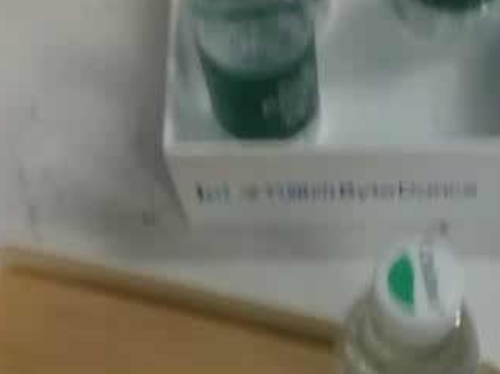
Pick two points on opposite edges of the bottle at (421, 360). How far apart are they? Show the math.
Real size ≈ 5.7 cm
Endpoints: (340, 353), (479, 365)
Size in the image = sqrt((479 - 340)^2 + (365 - 353)^2) = 140 px
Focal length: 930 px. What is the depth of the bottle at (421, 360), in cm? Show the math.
Depth = focal length * real size / size in the image = 930 * 5.7 / 140 = 37.9 cm
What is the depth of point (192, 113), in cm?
49.8
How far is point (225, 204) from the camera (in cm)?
49.3
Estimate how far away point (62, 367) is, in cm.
48.3
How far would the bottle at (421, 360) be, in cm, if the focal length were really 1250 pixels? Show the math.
Depth = focal length * real size / size in the image = 1250 * 5.7 / 140 = 50.9 cm
